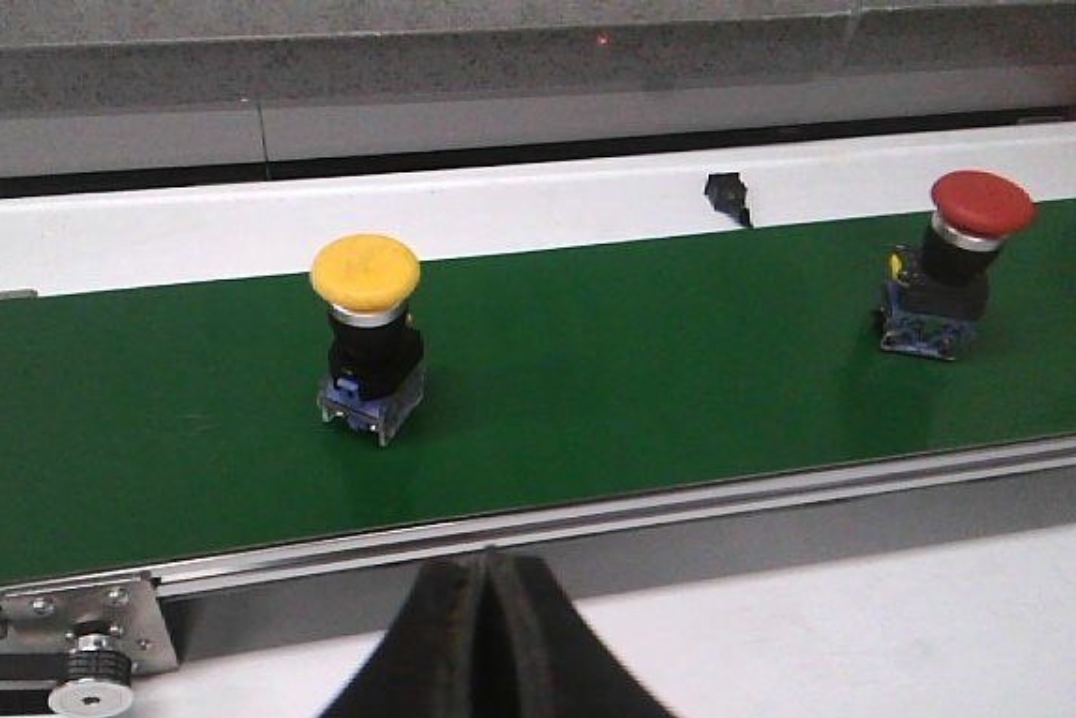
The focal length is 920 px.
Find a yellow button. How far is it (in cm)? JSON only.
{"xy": [366, 272], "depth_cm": 31.0}
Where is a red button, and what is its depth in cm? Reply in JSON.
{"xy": [983, 205], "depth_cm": 35.9}
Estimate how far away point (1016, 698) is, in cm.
37.2
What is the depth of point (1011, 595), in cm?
40.5
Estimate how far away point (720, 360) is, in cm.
39.7
